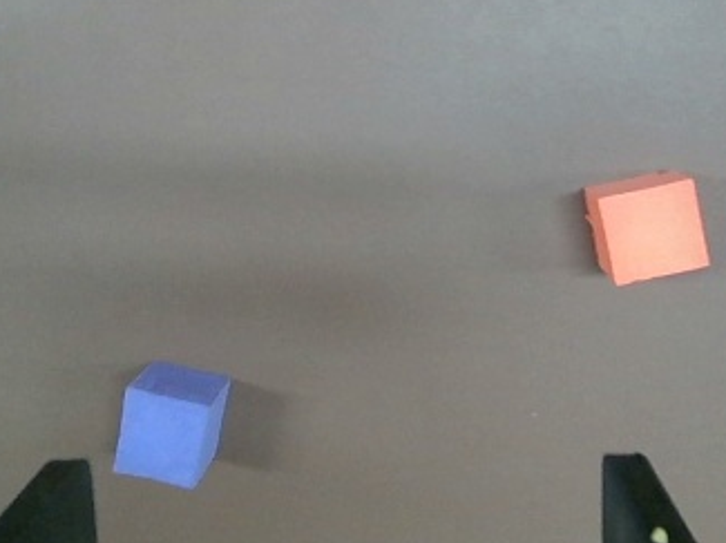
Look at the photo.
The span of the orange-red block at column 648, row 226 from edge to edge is 6.8 cm.
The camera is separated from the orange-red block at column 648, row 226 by 55.2 cm.
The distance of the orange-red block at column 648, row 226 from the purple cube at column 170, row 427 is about 34.7 cm.
